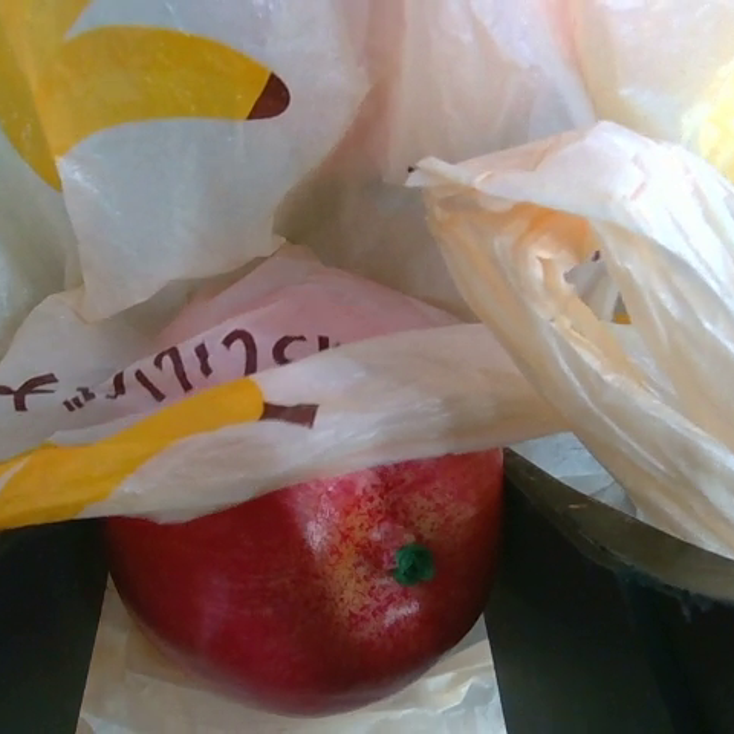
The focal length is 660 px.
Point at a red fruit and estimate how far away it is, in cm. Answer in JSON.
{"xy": [308, 592], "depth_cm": 9.7}
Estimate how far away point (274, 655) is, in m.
0.098
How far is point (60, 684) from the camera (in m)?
0.104
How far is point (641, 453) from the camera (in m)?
0.088
